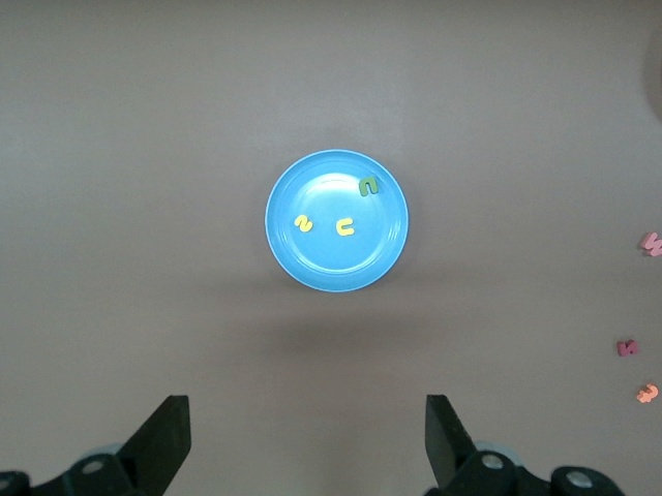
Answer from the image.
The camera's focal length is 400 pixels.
Looking at the picture, what's the actual width of the blue plate? Measure in inches. Roughly is fine. Reply in plain English. -> Just about 8 inches.
